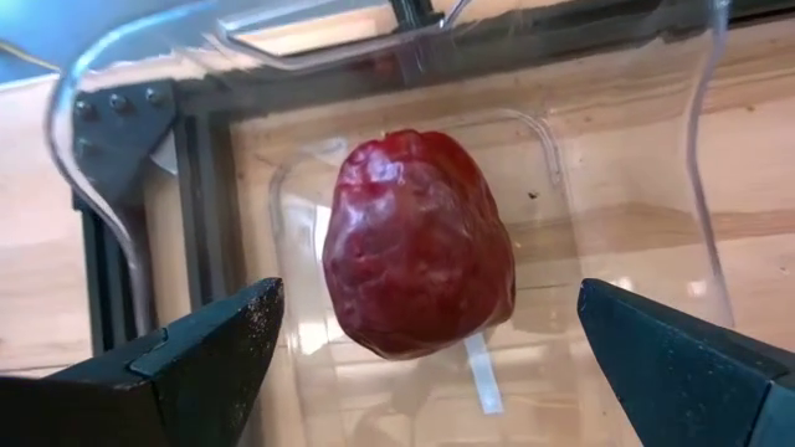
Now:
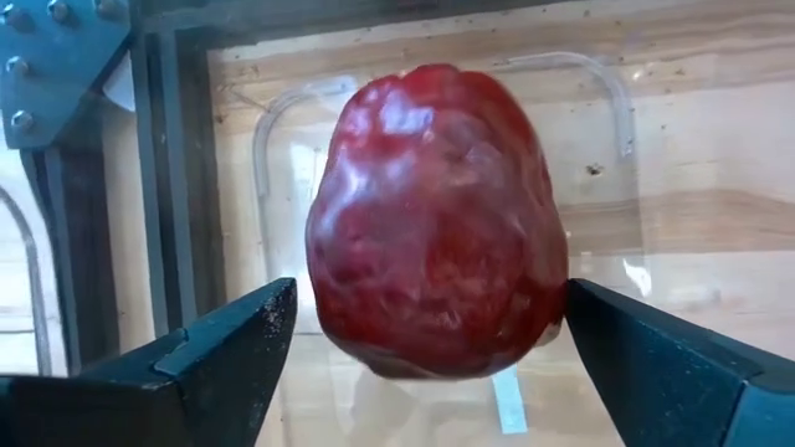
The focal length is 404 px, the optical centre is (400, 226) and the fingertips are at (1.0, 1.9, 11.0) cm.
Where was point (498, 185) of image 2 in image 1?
[450, 208]
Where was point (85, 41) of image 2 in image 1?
[139, 124]
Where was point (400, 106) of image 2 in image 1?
[380, 162]
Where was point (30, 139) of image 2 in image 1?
[97, 200]
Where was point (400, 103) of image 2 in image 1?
[380, 160]
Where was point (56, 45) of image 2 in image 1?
[116, 128]
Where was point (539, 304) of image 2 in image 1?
[489, 286]
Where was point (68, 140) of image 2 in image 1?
[125, 200]
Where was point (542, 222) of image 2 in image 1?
[484, 230]
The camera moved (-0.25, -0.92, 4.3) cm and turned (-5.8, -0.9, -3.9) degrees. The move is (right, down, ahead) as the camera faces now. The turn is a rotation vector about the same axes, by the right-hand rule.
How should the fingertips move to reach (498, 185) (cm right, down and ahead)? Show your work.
In image 1: (450, 208)
Lens distortion: small
With the camera's turn undone = (450, 208) rotated by (5.8, 0.9, 3.9) degrees = (459, 170)
Shift in x = 459 - 498 = -39 px
Pixels from centre = 459 - 400 = 59 px
Depth = (focal length * move right - pixels from centre * move ahead) / shift = (404 * (-0.25) - 59 * 4.3) / (-39) = (-101 - 253.7) / (-39) = -354.7 / (-39) = 9.1 cm
Right of the camera = (x - centre x) * depth / focal length = (498 - 400) * 9.1 / 404 = 2.2 cm
Down from the camera = (y - centre y) * depth / focal length = (185 - 226) * 9.1 / 404 = -0.9 cm
From the fingertips = (right, down, depth) - fingertips = (2.2, -0.9, 9.1) - (1.0, 1.9, 11.0) = (1.2, -2.8, -1.9) cm
Between the fingers? no
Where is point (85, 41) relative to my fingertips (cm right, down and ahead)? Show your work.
In image 1: (139, 124)
Lens distortion: small
With the camera's turn undone = (139, 124) rotated by (5.8, 0.9, 3.9) degrees = (148, 62)
Shift in x = 148 - 85 = 63 px
Pixels from centre = 148 - 400 = -252 px
Depth = (focal length * move right - pixels from centre * move ahead) / shift = (404 * (-0.25) - (-252) * 4.3) / 63 = (-101 - (-1083.6)) / 63 = 982.6 / 63 = 15.6 cm
Right of the camera ~ -12.4 cm
Down from the camera ~ -7.2 cm
From the fingertips = (right, down, depth) - fingertips = (-12.4, -7.2, 15.6) - (1.0, 1.9, 11.0) = (-13.4, -9.1, 4.6) cm
Between the fingers? no
